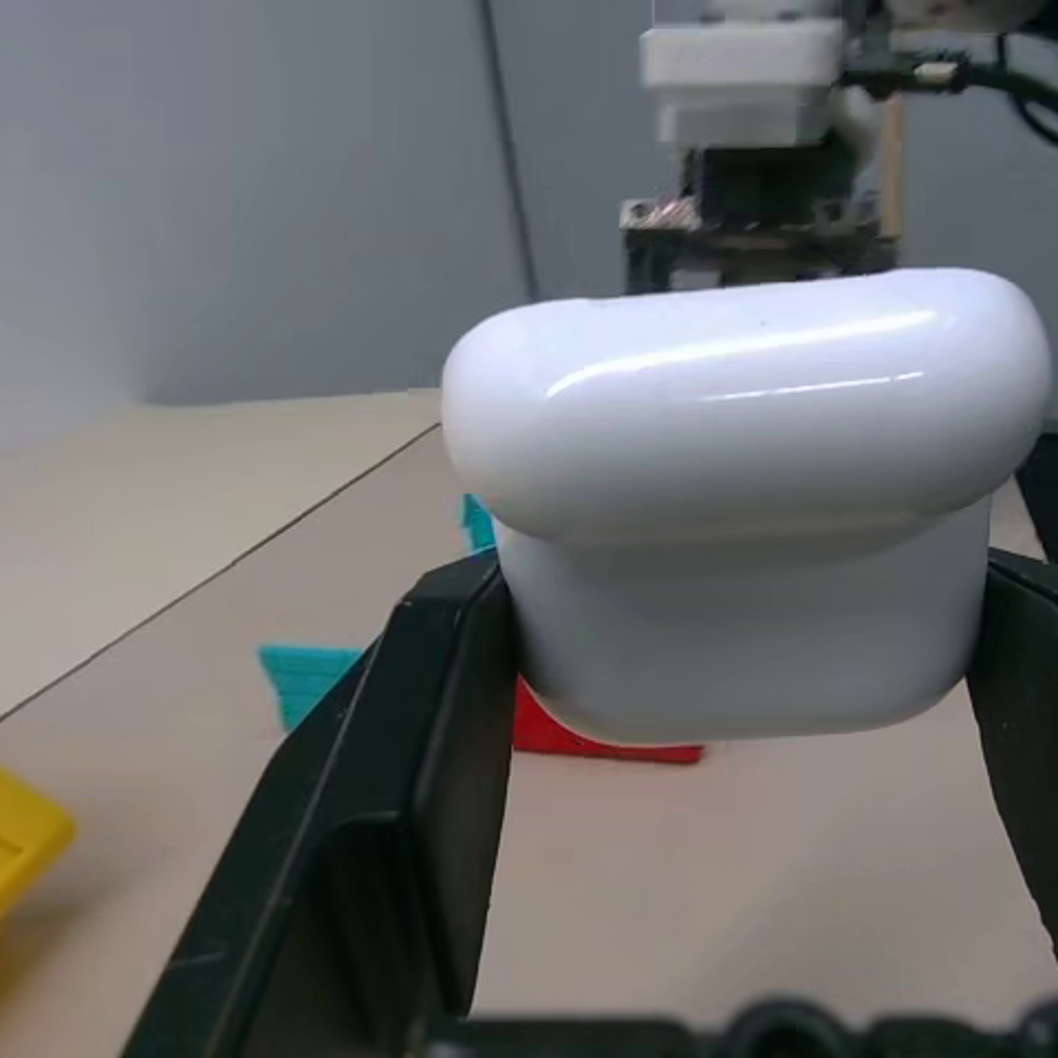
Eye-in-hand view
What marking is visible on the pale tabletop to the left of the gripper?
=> A thin, dark diagonal line.
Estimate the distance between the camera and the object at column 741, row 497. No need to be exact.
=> About 7 centimeters.
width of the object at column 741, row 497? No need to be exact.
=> About 5 centimeters.
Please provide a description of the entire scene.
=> In the foreground, the two black jaws of a gripper hold a shiny white object with rounded edges. Beneath and behind it, turquoise and red items rest on a pale tabletop, and part of a yellow object is visible at the left edge. In the background, there are gray panels and a blurred piece of white and black equipment with cables.
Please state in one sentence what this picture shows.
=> A black gripper holds a glossy white object with a rounded, wider top above a pale work surface, with a few colored items and some equipment beyond it.
